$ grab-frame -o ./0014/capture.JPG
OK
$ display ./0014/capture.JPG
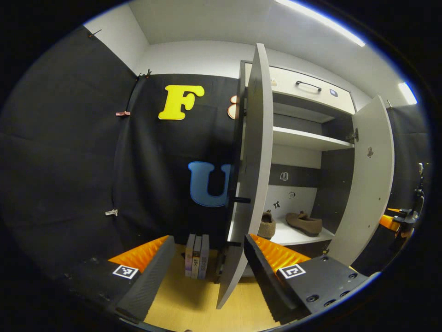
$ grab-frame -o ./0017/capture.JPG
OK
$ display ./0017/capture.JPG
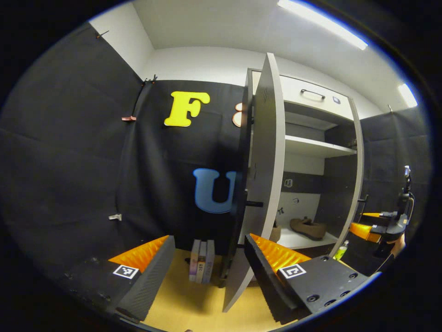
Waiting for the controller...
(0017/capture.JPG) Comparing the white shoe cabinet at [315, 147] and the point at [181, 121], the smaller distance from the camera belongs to the white shoe cabinet at [315, 147].
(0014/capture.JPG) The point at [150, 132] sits ninety-one centimetres from the camera.
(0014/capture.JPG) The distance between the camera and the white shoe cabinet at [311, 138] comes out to forty-nine centimetres.
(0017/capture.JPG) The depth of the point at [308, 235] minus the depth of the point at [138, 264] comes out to forty-five centimetres.
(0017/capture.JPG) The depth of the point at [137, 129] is eighty-seven centimetres.
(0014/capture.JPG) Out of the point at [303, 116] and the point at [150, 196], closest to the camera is the point at [303, 116].
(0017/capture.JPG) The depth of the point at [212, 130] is one hundred four centimetres.
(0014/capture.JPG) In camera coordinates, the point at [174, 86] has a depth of ninety-six centimetres.
